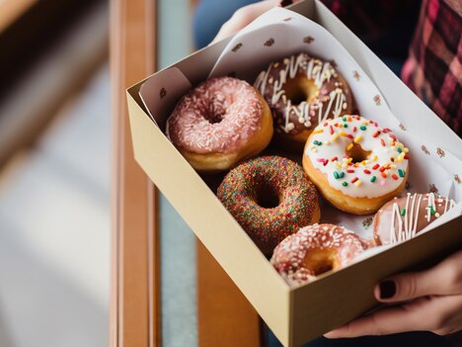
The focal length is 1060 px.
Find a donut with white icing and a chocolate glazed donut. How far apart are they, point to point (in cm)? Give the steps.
Donut with white icing: pixel (355, 163), depth ≈ 89.9 cm
Chocolate glazed donut: pixel (303, 96), depth ≈ 96.3 cm
Offset in the image plane ≈ 7.6 cm
Depth offset = 96.3 - 89.9 = 6.4 cm
Distance = sqrt(offset in the image plane^2 + depth offset^2) = sqrt(7.6^2 + 6.4^2) = 9.9 cm
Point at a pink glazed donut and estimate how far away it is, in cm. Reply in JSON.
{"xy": [220, 124], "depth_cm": 89.8}
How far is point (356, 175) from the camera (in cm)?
88.1
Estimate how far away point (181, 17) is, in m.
1.237
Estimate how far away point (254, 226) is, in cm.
85.1
